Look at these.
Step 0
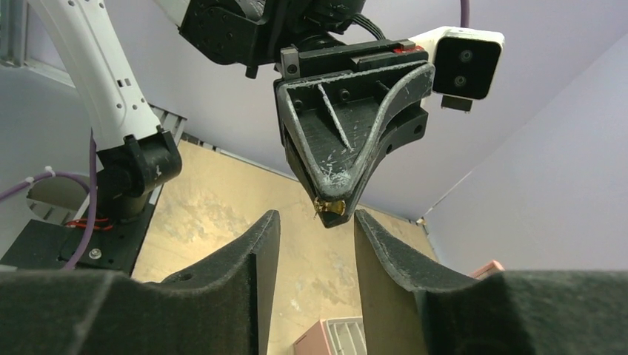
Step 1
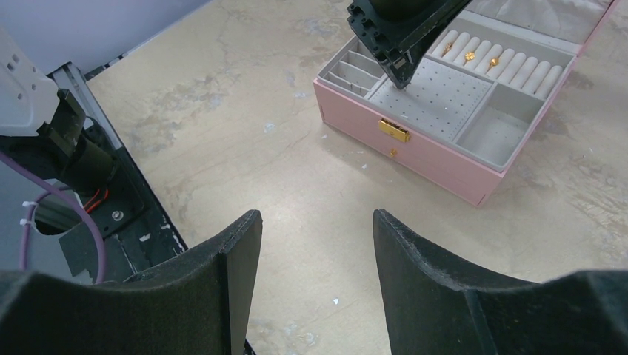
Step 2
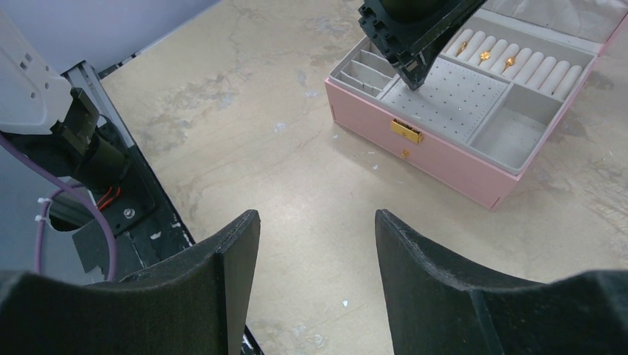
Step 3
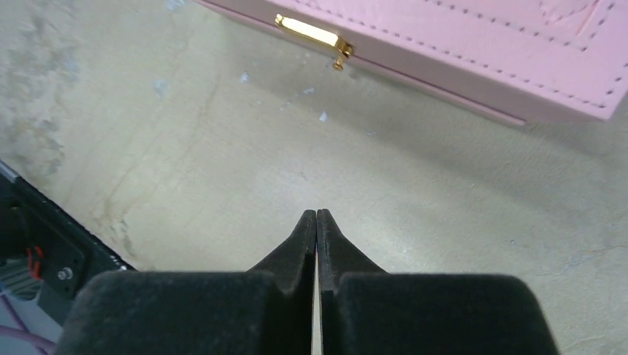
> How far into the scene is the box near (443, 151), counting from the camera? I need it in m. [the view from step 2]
0.324 metres
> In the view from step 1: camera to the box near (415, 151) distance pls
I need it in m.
0.352 metres
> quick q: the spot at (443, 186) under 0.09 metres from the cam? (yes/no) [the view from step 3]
No
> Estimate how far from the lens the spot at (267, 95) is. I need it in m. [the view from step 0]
0.692 metres
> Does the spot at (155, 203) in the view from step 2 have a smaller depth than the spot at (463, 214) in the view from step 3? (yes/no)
No
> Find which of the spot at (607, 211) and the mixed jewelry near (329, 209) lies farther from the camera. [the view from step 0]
The spot at (607, 211)
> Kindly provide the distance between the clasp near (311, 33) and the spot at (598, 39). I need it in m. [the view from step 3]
0.103 metres
